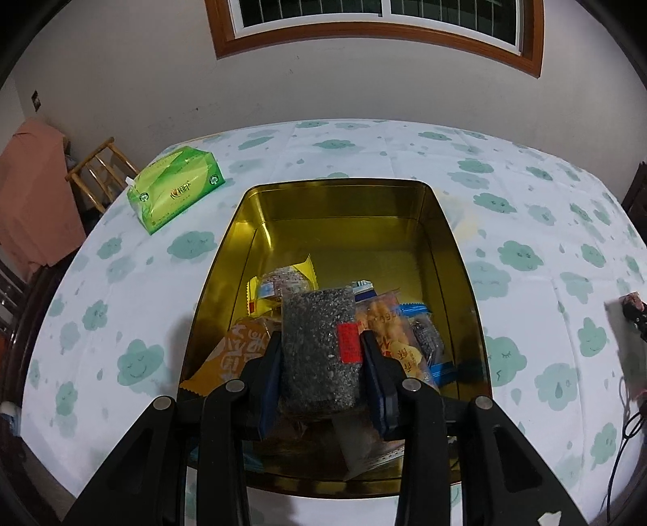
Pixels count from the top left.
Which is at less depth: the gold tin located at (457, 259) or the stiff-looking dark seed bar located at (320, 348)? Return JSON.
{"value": "stiff-looking dark seed bar"}
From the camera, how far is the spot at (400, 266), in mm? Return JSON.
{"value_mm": 214}
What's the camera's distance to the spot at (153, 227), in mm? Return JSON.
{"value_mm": 274}
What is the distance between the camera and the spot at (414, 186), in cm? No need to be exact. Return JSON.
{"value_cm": 21}
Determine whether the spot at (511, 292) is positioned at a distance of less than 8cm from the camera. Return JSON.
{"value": false}
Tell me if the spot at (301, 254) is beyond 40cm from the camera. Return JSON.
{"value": false}
